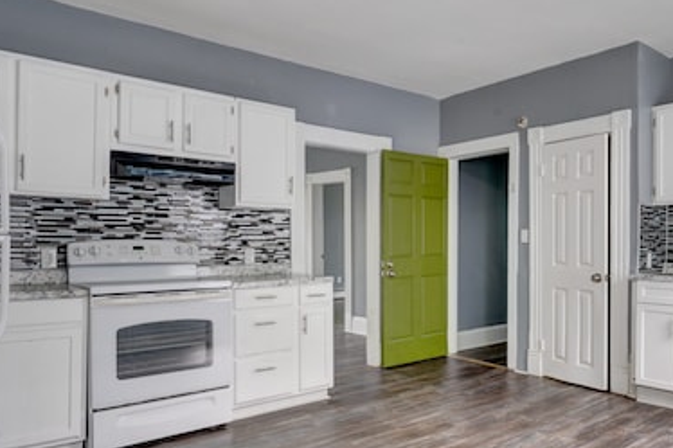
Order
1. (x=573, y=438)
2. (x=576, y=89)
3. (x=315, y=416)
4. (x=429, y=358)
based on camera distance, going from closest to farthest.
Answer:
(x=573, y=438), (x=315, y=416), (x=576, y=89), (x=429, y=358)

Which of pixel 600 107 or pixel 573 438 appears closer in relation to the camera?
pixel 573 438

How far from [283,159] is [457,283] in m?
2.44

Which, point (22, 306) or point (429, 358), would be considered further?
point (429, 358)

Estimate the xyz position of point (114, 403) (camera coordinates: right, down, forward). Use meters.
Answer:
(-1.21, 1.01, 3.20)

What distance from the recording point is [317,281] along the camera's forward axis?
13.5ft

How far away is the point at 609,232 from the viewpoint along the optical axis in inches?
159

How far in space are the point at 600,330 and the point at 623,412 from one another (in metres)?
0.76

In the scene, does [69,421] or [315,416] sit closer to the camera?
[69,421]

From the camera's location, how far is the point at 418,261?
5247 millimetres

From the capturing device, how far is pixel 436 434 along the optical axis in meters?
3.21

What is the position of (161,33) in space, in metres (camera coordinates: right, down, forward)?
(-1.21, -1.34, 4.22)

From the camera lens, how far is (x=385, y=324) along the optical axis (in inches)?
197

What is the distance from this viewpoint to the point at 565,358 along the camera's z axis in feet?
14.1

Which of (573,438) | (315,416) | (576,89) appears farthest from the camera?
(576,89)

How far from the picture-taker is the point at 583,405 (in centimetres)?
364

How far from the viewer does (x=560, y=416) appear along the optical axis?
11.2 feet

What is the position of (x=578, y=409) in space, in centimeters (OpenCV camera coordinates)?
(172, 132, 356)

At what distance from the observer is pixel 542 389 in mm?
4095

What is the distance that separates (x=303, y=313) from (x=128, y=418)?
4.24ft

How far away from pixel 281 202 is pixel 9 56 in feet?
5.97

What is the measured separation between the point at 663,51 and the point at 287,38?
2.96 metres

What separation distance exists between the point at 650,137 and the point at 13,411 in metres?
4.51
